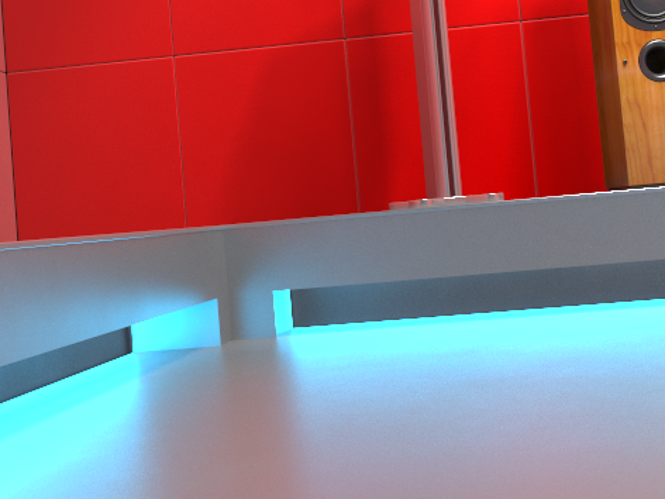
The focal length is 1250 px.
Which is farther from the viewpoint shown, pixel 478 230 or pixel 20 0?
pixel 20 0

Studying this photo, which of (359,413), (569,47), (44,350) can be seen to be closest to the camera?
(359,413)

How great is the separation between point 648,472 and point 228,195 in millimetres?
2559

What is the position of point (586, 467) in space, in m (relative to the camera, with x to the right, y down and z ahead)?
(0.23, 0.20, 1.16)

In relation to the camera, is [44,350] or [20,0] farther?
[20,0]

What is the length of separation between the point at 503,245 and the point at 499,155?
32.3 inches

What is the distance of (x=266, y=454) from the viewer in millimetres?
1378

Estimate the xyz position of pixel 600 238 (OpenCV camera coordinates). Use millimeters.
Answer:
(573, -22, 2650)

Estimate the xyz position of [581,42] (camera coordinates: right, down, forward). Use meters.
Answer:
(0.69, -0.57, 3.41)

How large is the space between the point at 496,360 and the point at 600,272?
0.93m

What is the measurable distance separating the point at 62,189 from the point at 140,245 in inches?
60.9

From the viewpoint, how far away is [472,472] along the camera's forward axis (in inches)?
46.6

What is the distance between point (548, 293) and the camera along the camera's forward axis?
2.87 m

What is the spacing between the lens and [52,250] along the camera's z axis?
5.86 feet

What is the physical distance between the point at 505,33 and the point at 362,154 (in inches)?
20.7

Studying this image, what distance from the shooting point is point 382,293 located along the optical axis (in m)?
2.93

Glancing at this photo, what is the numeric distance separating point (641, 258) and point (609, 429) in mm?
1370

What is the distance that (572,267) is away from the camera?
2859 mm

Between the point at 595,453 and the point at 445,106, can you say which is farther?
the point at 445,106

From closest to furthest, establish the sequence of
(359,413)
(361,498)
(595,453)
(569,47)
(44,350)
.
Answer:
(361,498) → (595,453) → (359,413) → (44,350) → (569,47)

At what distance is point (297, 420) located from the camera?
159 cm

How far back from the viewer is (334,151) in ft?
11.6

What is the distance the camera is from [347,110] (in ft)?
11.5
